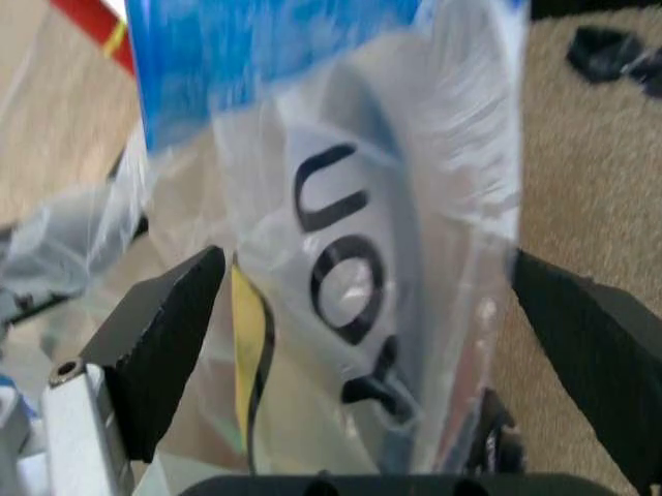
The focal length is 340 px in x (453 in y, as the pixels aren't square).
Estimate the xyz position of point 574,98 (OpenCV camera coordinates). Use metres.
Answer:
(0.251, -0.116, 0.335)

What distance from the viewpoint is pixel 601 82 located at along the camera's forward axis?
32.5 centimetres

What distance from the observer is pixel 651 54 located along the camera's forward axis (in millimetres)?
308

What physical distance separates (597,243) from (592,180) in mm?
48

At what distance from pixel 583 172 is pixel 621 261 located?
7.2cm

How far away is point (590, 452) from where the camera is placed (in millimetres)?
256

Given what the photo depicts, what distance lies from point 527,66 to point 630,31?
0.086 m

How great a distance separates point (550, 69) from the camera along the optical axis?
1.158 feet

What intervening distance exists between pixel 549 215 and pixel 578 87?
10.7 centimetres

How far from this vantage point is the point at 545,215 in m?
0.324

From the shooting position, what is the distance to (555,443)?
267 millimetres

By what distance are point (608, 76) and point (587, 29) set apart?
0.048m

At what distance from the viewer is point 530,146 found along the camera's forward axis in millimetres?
347

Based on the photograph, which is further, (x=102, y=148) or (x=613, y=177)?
(x=102, y=148)

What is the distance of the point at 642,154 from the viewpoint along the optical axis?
29.5cm

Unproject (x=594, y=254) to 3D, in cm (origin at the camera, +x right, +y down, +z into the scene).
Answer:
(23.8, 0.3, 29.5)

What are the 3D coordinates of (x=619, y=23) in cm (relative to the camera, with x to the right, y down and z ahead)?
(28.8, -16.8, 32.7)

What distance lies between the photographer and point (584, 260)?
0.976ft

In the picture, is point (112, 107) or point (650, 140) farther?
point (112, 107)

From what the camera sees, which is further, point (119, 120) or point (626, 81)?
point (119, 120)

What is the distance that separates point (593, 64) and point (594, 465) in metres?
0.282
